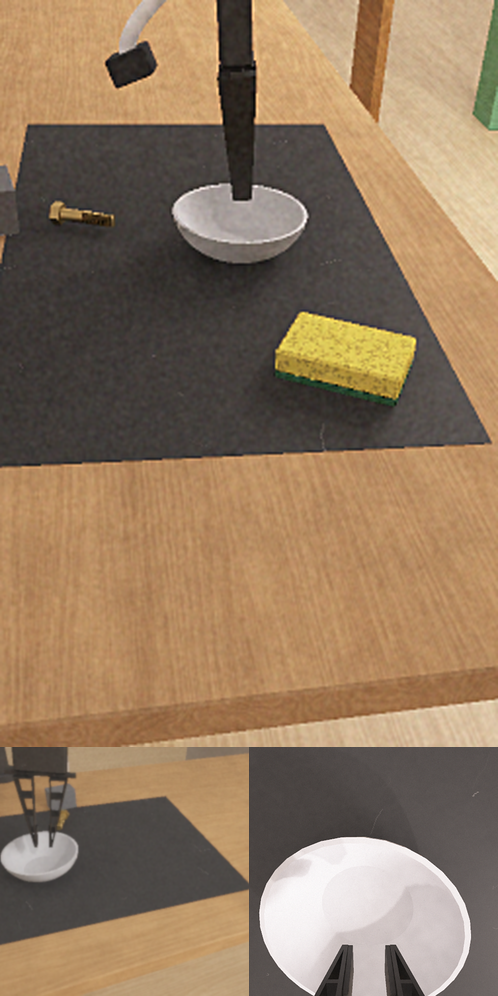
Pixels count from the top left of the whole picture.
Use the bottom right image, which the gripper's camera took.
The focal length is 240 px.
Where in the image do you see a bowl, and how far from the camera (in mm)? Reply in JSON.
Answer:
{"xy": [364, 915], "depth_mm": 168}

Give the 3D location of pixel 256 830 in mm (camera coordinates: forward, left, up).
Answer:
(154, 78, 27)

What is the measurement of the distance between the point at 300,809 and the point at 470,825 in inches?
4.06

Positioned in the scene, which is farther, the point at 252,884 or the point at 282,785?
the point at 252,884

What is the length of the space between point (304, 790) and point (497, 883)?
13.3cm

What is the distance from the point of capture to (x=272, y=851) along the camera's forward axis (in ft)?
0.523

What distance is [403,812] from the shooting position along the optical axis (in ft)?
0.462

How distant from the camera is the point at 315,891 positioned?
0.525 ft

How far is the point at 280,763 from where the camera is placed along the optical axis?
136 millimetres

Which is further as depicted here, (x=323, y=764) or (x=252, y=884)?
(x=252, y=884)

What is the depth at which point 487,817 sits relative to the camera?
0.451ft

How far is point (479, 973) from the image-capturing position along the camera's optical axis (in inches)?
7.21

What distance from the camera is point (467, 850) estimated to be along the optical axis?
0.146 m

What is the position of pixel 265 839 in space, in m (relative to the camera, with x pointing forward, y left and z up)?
(0.157, 0.073, 0.021)

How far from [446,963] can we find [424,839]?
0.250ft

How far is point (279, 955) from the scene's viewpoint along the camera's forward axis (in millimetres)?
150

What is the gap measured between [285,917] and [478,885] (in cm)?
12.7
